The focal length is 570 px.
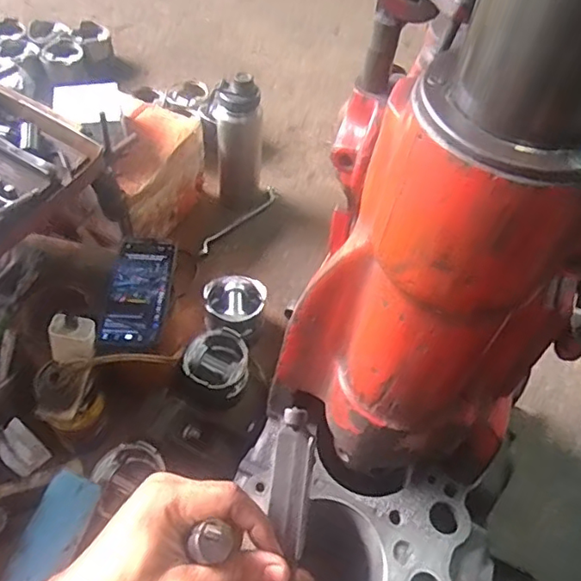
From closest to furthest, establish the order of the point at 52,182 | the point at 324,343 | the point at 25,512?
the point at 324,343
the point at 52,182
the point at 25,512

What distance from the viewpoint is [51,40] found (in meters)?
1.236

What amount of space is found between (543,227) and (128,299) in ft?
1.855

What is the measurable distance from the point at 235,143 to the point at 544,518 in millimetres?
734

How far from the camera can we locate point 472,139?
22.1cm

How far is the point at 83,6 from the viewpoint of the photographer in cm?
142.7

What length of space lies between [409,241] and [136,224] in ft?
2.393

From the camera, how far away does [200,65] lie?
53.92 inches

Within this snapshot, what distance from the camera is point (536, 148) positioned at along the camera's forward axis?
0.709 feet

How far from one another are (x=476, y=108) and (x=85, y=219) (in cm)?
86.5

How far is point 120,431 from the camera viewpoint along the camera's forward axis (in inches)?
31.72

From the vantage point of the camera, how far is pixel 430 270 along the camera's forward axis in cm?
27.0

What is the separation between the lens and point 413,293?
28.8cm

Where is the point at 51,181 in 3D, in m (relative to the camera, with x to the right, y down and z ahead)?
(-0.247, -0.114, 0.581)

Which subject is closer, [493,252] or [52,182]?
[493,252]

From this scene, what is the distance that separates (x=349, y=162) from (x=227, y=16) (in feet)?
4.373

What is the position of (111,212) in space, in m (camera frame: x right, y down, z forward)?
(-0.216, -0.095, 0.681)

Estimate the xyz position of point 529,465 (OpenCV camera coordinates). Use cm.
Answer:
(34.4, 24.9, 84.9)

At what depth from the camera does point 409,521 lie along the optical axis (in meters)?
0.488

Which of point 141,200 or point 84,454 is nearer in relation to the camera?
point 84,454

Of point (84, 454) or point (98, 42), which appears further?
point (98, 42)

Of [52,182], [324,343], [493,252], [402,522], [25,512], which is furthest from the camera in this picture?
[25,512]

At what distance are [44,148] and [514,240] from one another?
54.8 cm
